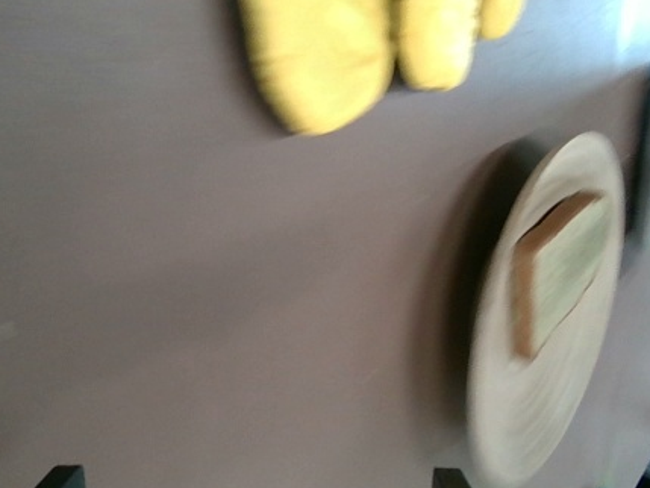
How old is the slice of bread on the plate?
Can't tell from the photo.
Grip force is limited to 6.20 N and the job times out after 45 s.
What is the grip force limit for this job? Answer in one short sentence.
The grip force limit is 6.20 N.
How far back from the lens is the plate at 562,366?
Somewhere near 22.9 inches.
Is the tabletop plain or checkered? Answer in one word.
Plain
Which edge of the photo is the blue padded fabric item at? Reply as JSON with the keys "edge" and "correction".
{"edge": "top", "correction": "The padded fabric item is yellow, not blue."}
